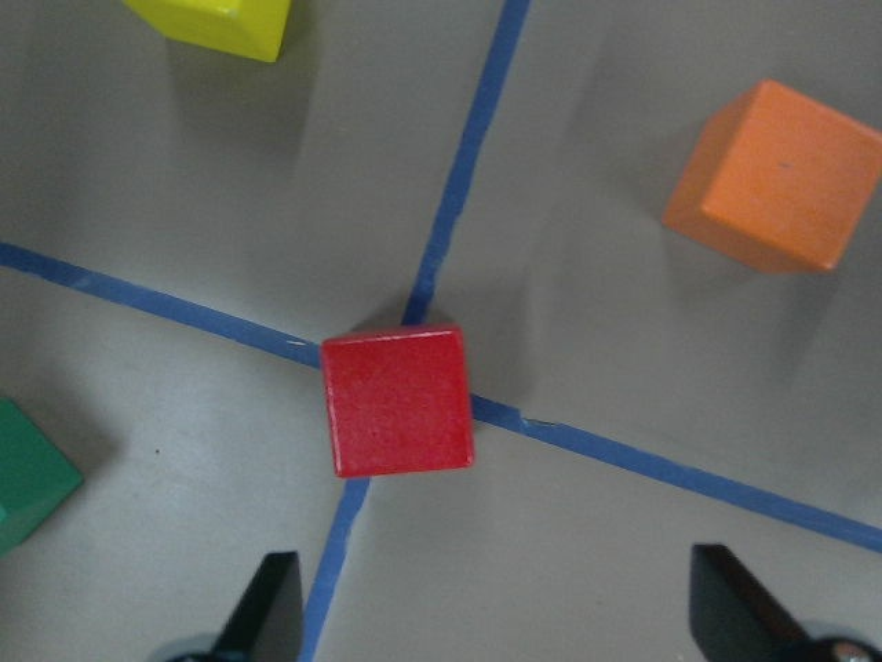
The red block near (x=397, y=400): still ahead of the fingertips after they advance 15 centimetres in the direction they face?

Nope.

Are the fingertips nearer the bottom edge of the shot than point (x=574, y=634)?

Nope.

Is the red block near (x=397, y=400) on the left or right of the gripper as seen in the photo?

Left.

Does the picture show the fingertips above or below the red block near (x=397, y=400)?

Below.

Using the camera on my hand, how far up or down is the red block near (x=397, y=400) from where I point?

Up 2.8 centimetres.

